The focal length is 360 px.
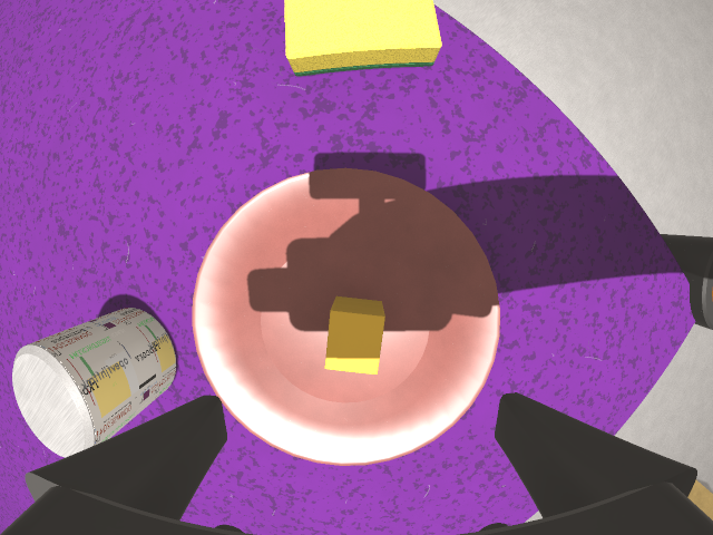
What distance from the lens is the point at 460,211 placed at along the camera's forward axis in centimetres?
22.6

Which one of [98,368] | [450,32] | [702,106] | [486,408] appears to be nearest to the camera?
[98,368]

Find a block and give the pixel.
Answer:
(354,336)

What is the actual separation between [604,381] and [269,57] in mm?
366

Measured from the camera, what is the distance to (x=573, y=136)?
0.217 meters

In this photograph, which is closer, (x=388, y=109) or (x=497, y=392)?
(x=388, y=109)

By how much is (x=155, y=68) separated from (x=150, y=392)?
0.243 meters

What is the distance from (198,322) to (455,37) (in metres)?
0.267

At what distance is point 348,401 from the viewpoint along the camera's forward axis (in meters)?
0.239

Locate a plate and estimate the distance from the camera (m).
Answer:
[293,292], 0.231 m

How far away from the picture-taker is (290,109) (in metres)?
0.221

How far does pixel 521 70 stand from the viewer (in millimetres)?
777

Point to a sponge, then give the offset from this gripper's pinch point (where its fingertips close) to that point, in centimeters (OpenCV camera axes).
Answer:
(360, 35), offset (0.1, -18.9, 8.5)

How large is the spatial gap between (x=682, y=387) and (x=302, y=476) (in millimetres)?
1420

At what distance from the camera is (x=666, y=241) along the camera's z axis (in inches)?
10.86

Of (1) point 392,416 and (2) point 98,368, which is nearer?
(2) point 98,368

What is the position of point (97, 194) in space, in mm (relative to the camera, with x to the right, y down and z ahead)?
(-210, -59, 231)

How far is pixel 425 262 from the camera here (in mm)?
222

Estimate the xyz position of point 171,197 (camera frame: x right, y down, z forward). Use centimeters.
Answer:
(-13.4, -5.0, 23.0)

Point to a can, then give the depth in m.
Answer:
(93,378), 0.149 m

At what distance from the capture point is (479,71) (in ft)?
0.704
